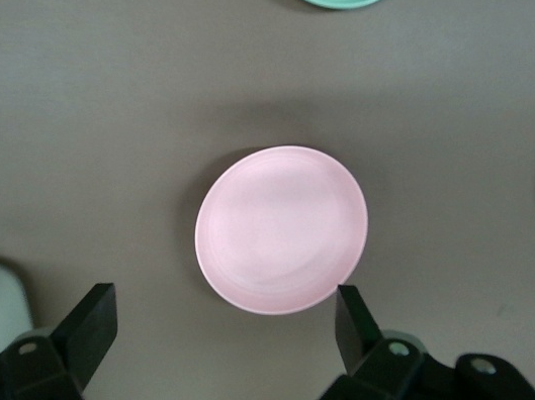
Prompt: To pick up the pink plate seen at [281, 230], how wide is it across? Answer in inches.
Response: It measures about 7.7 inches.

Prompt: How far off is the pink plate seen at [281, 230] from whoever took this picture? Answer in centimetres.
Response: The pink plate seen at [281, 230] sits about 45.9 centimetres away.

